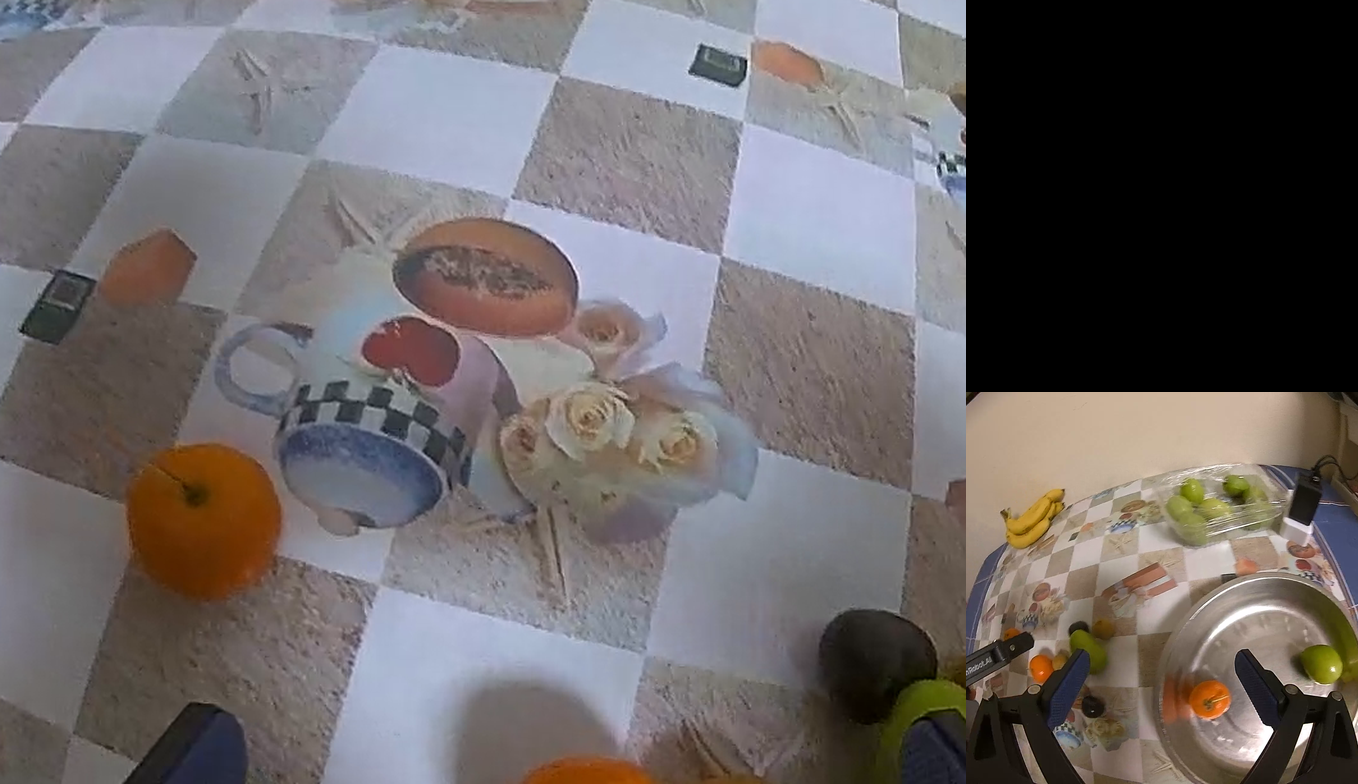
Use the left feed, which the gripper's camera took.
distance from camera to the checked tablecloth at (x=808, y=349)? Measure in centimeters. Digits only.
21.9

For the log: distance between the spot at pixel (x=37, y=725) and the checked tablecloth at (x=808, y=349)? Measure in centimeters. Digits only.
24.1

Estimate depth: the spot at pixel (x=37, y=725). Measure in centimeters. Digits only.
16.9

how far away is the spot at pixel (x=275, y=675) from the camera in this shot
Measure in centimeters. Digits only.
17.7

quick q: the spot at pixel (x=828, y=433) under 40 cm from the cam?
yes

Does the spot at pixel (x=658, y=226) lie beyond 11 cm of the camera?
yes

